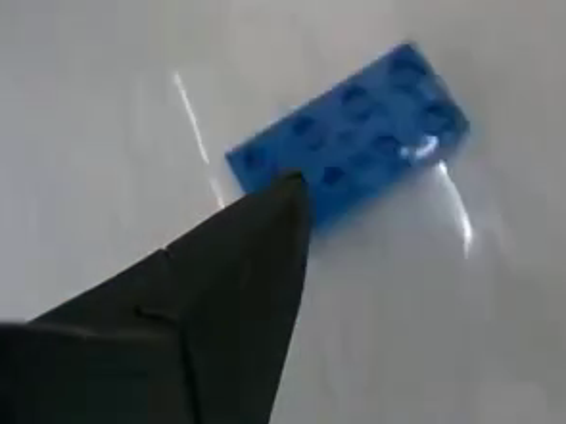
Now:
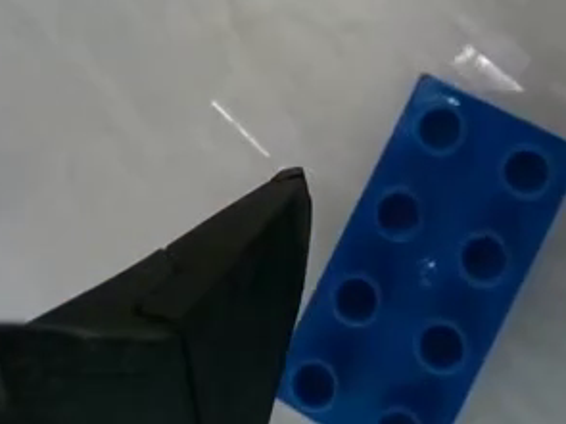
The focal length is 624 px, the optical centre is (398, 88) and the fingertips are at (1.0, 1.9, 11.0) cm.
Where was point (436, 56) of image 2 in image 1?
[399, 38]
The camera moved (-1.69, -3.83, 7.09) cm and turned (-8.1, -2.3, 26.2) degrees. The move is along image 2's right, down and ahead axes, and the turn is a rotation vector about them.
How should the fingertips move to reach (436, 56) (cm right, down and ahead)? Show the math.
Same point in image 1: (399, 38)
Lens distortion: small
Without the rotation = (399, 38) rotated by (8.1, 2.3, -26.2) degrees = (381, -50)
Shift in y = -50 − 56 = -106 px
Pixels from centre = -50 − 88 = -138 px
Depth = (focal length × move down − pixels from centre × move ahead) / shift = (624 × (-3.83) − (-138) × 7.09) / (-106) = (-2389.92 − (-978.42)) / (-106) = -1411.5 / (-106) = 13.3 cm
Right of the camera = (x − centre x) × depth / focal length = (436 − 398) × 13.3 / 624 = 0.8 cm
Down from the camera = (y − centre y) × depth / focal length = (56 − 88) × 13.3 / 624 = -0.7 cm
From the fingertips = (right, down, depth) − fingertips = (0.8, -0.7, 13.3) − (1.0, 1.9, 11.0) = (-0.2, -2.6, 2.3) cm
Would the fingertips close on that exact spot? no
